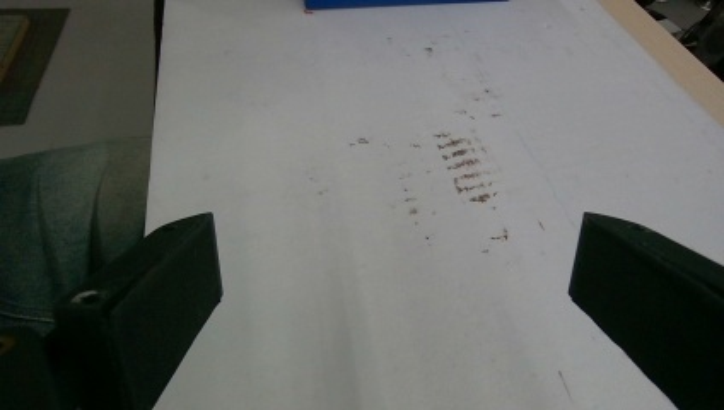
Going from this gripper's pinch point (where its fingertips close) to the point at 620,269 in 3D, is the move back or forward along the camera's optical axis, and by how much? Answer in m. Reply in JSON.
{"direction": "back", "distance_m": 0.034}

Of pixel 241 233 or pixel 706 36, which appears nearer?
pixel 241 233

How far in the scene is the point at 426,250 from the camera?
253 millimetres

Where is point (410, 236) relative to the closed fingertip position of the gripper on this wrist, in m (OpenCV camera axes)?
(0.026, 0.013, 0.145)

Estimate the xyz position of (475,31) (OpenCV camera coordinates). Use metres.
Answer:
(0.123, -0.186, 0.394)

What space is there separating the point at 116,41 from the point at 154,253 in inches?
61.24

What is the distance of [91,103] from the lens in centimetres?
111.5

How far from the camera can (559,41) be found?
39.8 cm

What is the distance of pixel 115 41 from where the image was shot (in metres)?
1.274

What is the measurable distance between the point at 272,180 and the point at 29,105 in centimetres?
126.0

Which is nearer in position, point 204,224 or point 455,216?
point 204,224

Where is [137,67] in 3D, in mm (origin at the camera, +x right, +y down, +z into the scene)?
(-736, -457, 1213)

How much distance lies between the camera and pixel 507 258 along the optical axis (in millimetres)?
255

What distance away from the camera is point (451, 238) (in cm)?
25.9

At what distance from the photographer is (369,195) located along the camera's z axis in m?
0.273

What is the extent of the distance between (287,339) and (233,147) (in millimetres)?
152

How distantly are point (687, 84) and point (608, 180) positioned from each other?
7.23 inches

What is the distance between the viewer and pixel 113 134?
1056 mm

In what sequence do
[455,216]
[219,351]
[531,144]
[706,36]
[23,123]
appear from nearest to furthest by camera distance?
[219,351], [455,216], [531,144], [23,123], [706,36]

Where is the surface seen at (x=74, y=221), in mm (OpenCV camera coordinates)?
(-281, 15, 361)

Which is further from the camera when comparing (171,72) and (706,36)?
(706,36)

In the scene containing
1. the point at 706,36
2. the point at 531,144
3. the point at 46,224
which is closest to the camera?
the point at 531,144

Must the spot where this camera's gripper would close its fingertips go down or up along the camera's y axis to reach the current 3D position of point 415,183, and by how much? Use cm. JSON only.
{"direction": "up", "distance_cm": 2.5}

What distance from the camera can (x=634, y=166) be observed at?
31.0 cm

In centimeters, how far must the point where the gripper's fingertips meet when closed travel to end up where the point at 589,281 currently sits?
5.3

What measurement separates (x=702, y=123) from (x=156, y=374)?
467 millimetres

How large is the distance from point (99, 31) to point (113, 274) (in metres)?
1.632
